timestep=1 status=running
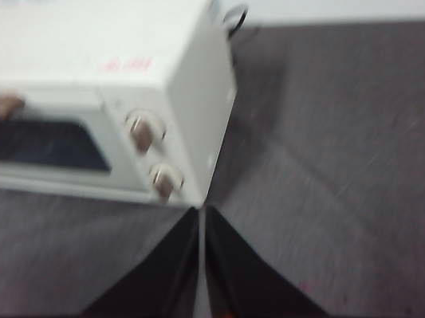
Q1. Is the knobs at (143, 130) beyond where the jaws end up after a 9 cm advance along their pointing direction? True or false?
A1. True.

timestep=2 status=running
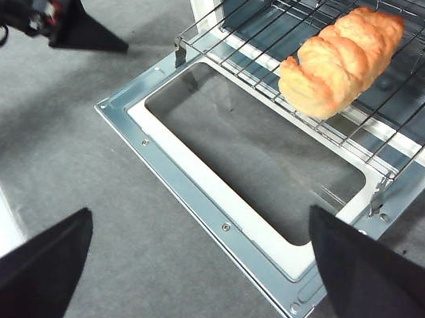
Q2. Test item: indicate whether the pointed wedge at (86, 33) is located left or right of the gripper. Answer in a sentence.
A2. Relative to the gripper, the pointed wedge at (86, 33) is on the left.

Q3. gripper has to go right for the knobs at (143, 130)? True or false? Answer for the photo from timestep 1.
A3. False.

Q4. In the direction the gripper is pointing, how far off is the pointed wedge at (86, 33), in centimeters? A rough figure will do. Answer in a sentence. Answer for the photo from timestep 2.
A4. For the fingertips to be even with the pointed wedge at (86, 33), the arm must advance 29 cm.

